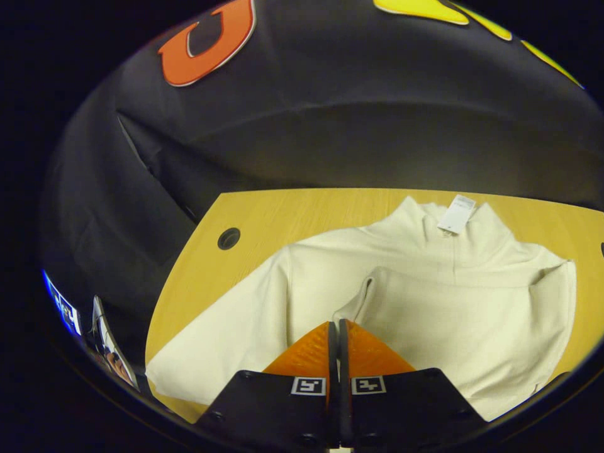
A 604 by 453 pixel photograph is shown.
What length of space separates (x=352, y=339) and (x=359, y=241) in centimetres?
17.7

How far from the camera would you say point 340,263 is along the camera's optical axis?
248 mm

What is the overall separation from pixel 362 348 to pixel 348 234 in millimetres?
200

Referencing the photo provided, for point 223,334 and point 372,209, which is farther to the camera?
point 372,209

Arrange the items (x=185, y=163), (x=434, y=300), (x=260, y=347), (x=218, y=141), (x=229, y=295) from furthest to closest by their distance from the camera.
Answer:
(x=185, y=163), (x=218, y=141), (x=229, y=295), (x=260, y=347), (x=434, y=300)

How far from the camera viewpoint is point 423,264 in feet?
0.691

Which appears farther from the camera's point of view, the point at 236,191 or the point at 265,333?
the point at 236,191

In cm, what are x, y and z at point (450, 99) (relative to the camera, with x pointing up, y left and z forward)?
(19.4, -17.9, 15.4)

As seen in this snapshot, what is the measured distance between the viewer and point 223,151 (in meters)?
0.398

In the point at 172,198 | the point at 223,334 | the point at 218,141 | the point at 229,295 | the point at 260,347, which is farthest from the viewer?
the point at 172,198

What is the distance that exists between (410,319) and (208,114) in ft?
1.658

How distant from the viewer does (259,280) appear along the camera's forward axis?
0.278 m

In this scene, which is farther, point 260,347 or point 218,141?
point 218,141

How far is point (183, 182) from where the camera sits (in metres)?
0.557

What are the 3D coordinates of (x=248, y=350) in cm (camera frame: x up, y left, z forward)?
(-17.8, 7.8, 20.9)

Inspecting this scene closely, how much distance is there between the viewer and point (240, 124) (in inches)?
12.68

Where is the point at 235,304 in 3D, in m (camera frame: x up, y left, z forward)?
(-0.127, 0.103, 0.268)

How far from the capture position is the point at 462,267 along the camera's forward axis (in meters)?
0.187

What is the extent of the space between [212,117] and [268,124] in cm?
13.6

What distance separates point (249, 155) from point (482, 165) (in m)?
0.433

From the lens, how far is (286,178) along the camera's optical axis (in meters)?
0.410

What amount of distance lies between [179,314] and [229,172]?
36.6 centimetres

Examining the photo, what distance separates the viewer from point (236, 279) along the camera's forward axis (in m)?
0.305
